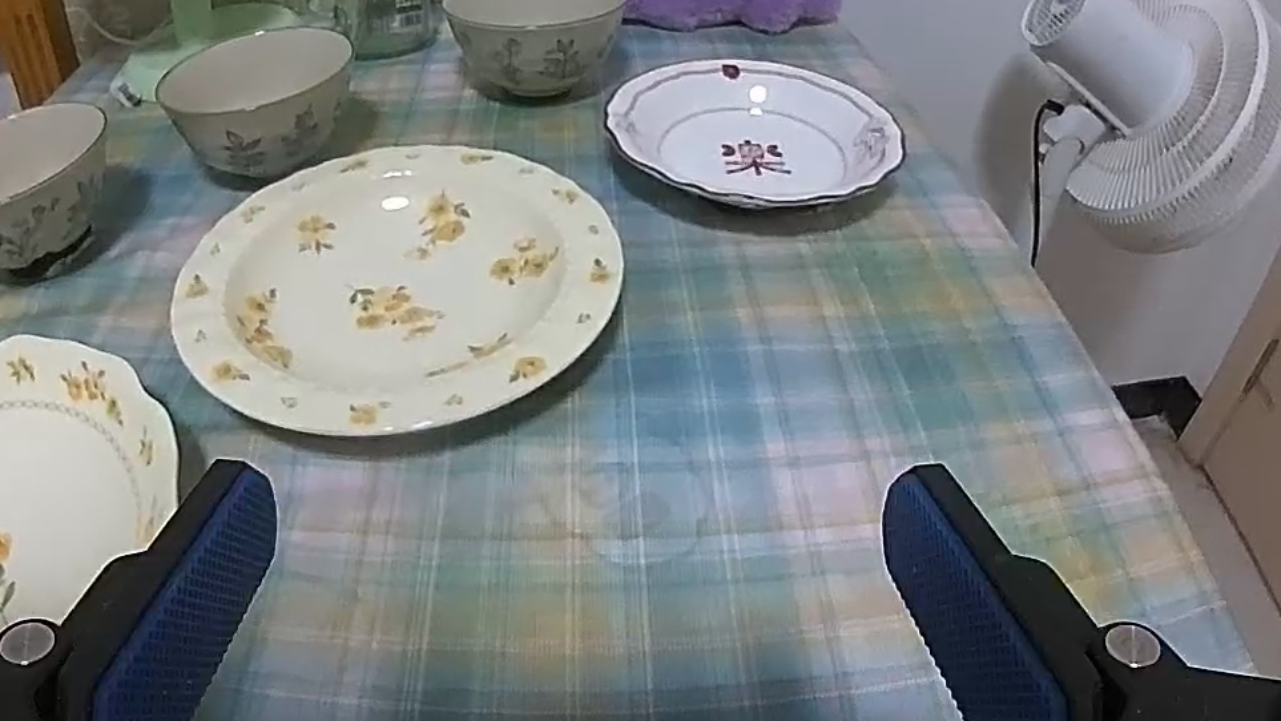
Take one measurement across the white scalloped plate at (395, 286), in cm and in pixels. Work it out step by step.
True span ≈ 19.9 cm
Opposite edges: (178, 348), (614, 233)
Apparent span = √((614 − 178)² + (348 − 233)²) = 451 px
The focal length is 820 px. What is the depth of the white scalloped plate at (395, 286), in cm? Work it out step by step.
Depth = focal length × true span / apparent span = 820 × 19.9 / 451 = 36.2 cm
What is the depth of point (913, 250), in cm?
41.3
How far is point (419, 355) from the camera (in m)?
0.345
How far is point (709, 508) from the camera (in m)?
0.287
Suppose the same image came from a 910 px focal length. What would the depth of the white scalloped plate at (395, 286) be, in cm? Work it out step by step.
Depth = focal length × true span / apparent span = 910 × 19.9 / 451 = 40.2 cm
